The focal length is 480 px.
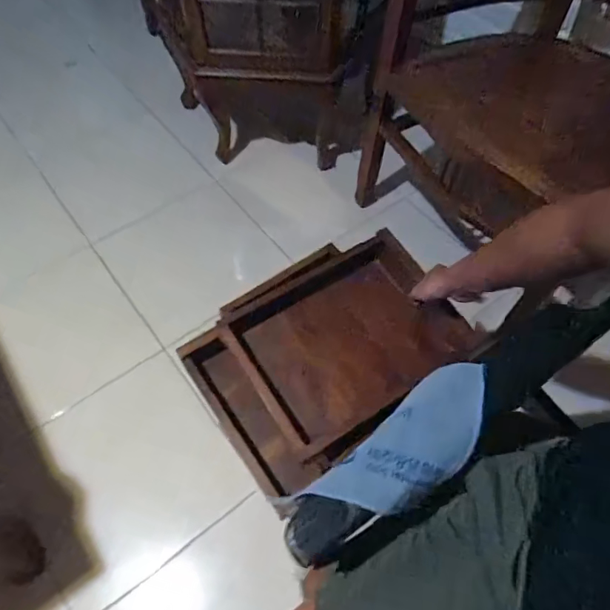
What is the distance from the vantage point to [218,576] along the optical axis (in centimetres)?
101.1

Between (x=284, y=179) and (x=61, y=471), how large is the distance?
0.99 metres

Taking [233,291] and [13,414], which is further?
[233,291]

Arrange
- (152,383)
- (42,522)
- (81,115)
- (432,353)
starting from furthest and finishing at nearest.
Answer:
(81,115) > (152,383) > (42,522) > (432,353)

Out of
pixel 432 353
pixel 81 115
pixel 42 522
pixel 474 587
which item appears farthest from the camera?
pixel 81 115

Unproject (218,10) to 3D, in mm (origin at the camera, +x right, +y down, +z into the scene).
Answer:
(-194, -661, 1086)

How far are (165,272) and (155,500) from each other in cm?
71.3

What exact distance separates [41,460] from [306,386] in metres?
0.64

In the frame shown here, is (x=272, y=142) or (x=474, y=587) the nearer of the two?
(x=474, y=587)

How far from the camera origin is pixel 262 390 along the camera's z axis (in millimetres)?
772

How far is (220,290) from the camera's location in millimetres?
1603

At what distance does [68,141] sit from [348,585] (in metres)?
1.51

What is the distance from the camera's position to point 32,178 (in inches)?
58.40

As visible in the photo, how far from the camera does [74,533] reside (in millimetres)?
1004

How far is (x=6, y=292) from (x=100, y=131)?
57.7 centimetres

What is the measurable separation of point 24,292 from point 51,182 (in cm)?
40.7

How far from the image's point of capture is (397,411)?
466mm

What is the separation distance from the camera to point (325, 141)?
154.9cm

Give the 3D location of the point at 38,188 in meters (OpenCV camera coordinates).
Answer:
(-0.817, -0.357, 1.479)

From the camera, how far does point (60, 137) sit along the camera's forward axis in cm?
151.2

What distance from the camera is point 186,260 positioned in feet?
5.05

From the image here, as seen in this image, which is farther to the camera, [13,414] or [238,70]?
[238,70]

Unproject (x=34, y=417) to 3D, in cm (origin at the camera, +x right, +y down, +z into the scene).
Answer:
(-60.9, 25.4, 108.8)
